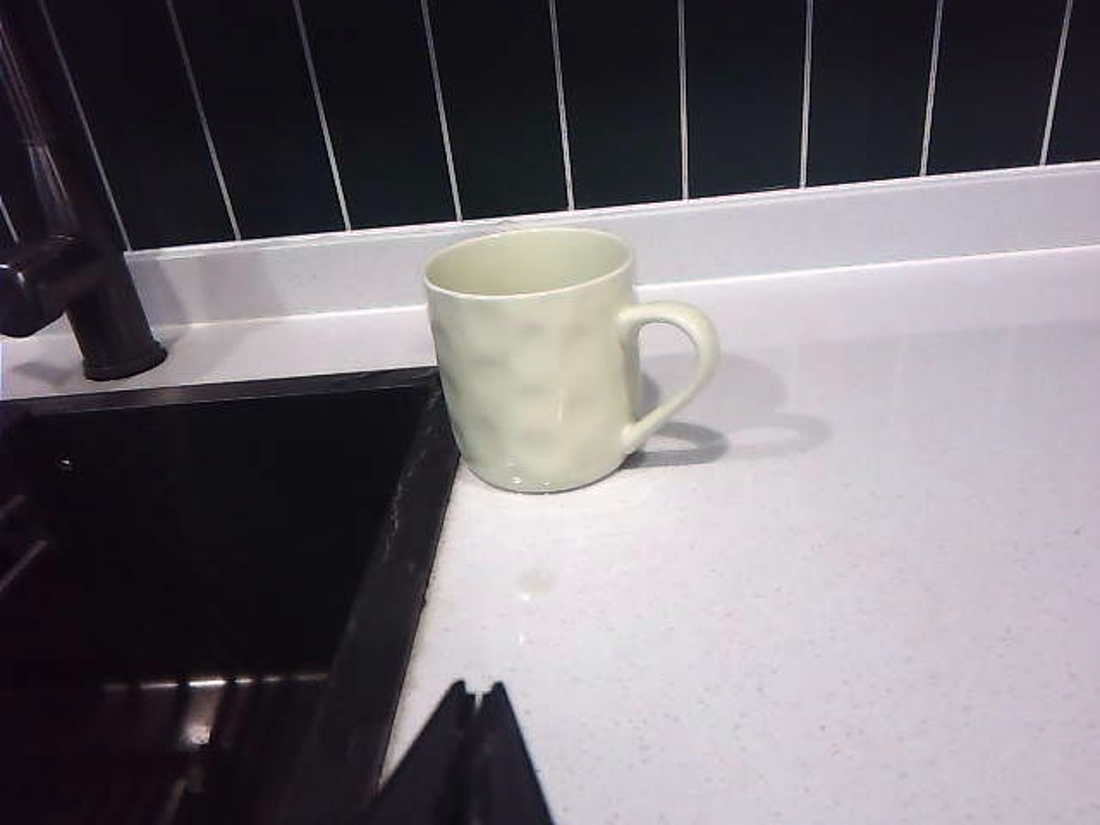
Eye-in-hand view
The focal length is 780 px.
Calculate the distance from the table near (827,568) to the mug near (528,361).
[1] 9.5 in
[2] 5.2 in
2
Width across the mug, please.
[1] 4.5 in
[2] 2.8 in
1
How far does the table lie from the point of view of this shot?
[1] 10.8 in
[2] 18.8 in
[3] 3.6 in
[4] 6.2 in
1
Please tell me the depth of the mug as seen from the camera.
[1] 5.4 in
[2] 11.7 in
2
